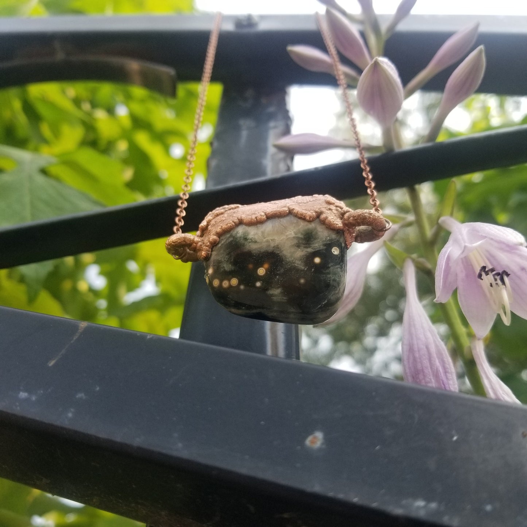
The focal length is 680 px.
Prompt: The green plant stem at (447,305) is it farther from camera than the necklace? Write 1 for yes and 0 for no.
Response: 1

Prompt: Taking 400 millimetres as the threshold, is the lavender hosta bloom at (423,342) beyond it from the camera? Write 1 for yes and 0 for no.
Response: 0

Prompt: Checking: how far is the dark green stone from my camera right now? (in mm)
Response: approx. 161 millimetres

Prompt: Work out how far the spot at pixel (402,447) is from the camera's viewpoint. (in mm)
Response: approx. 140 millimetres

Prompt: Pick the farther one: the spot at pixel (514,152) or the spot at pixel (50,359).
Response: the spot at pixel (514,152)

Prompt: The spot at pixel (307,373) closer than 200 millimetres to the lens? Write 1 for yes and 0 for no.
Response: 1

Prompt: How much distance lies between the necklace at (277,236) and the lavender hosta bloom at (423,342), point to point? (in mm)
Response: approx. 51 millimetres

